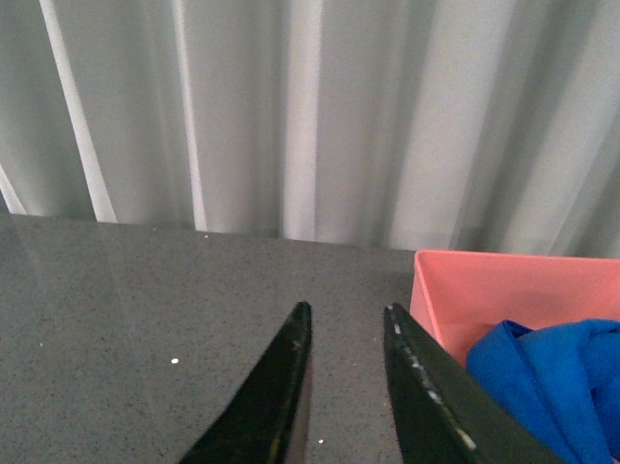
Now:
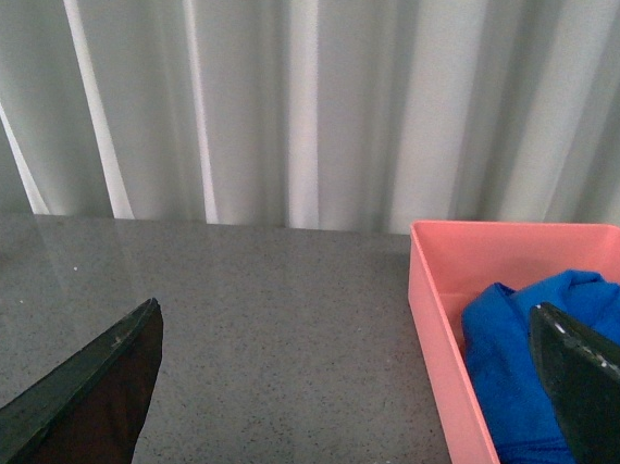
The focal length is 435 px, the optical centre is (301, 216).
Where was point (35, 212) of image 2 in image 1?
[11, 211]
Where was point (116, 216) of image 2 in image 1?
[99, 219]
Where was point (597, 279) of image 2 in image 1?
[617, 330]
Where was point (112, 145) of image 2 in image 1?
[92, 146]
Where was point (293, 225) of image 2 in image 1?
[287, 235]
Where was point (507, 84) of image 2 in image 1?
[525, 96]
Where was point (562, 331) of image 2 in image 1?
on the gripper
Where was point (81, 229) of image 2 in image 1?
[59, 234]
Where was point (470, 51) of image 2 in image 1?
[489, 61]
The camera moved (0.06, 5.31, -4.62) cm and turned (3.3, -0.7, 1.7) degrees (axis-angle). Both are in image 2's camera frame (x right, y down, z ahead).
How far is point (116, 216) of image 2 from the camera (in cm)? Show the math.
In image 1: (99, 219)
Lens distortion: small
With the camera's turn undone = (99, 219) rotated by (-3.3, 0.7, -1.7) degrees = (105, 250)
Parallax in y = 250 - 216 = 34 px
Pixels from centre = 250 - 216 = 34 px
Depth = (focal length * move down - pixels from centre * move ahead) / parallax = (435 * 5.31 - 34 * (-4.62)) / 34 = (2309.85 - (-157.08)) / 34 = 2466.93 / 34 = 72.6 cm
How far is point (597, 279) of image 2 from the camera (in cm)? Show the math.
In image 1: (617, 330)
Lens distortion: small
With the camera's turn undone = (617, 330) rotated by (-3.3, 0.7, -1.7) degrees = (634, 349)
Parallax in y = 349 - 279 = 70 px
Pixels from centre = 349 - 216 = 133 px
Depth = (focal length * move down - pixels from centre * move ahead) / parallax = (435 * 5.31 - 133 * (-4.62)) / 70 = (2309.85 - (-614.46)) / 70 = 2924.31 / 70 = 41.8 cm
